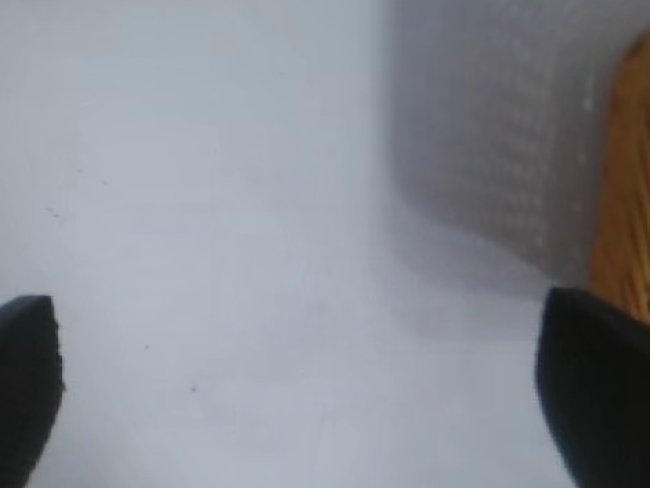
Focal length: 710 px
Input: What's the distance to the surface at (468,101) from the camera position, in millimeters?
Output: Close to 289 mm.
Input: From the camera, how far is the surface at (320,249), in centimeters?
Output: Estimated at 30.7 cm.
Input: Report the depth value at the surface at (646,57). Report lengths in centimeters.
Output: It's 25.5 cm away.
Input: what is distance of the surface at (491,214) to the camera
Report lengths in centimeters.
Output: The surface at (491,214) sits about 30.8 cm away.
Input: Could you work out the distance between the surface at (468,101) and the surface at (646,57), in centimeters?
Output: My estimate is 6.6 cm.
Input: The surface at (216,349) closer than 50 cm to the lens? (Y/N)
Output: Y
